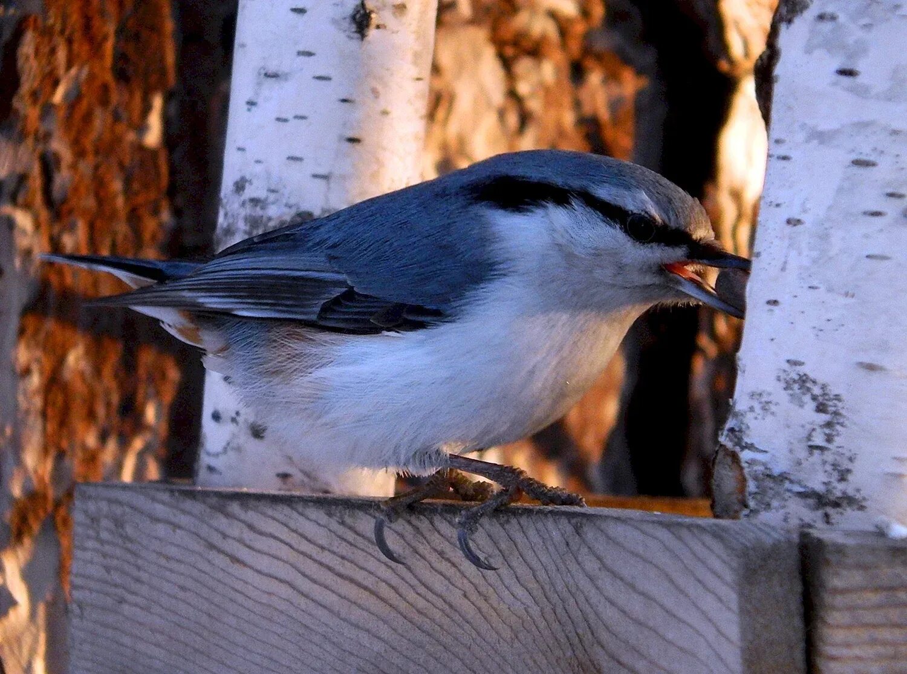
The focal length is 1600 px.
Camera-to-bird at x=435, y=313 range? Use centimetres. Answer: 30.0 cm
